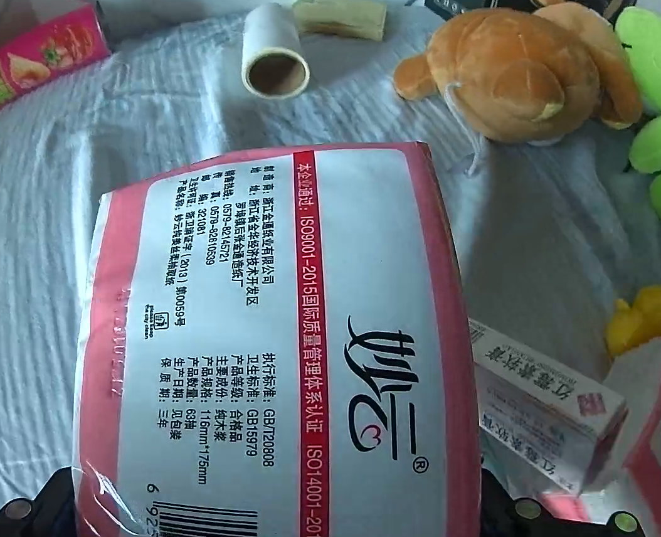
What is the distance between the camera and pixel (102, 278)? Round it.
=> Around 0.08 meters.
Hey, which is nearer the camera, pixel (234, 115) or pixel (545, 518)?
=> It looks like pixel (545, 518) is nearer.
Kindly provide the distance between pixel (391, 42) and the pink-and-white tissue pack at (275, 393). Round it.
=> Estimated: 0.40 meters.
